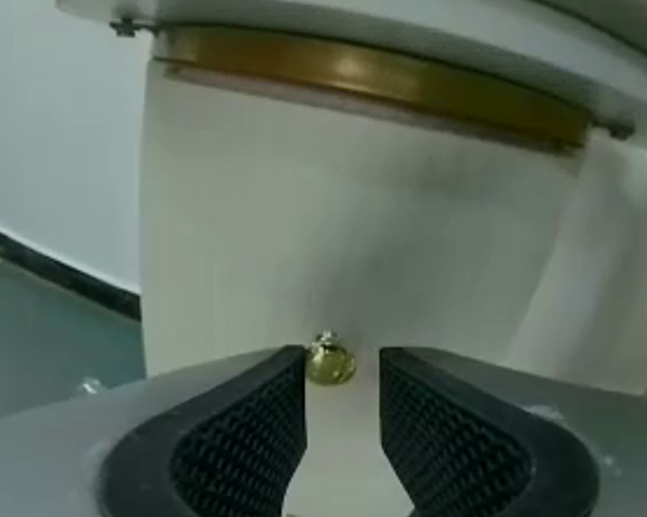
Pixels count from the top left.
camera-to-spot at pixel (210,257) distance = 152 millimetres
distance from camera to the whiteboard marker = No whiteboard marker visible
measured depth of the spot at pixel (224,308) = 158 millimetres
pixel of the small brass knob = (331,364)
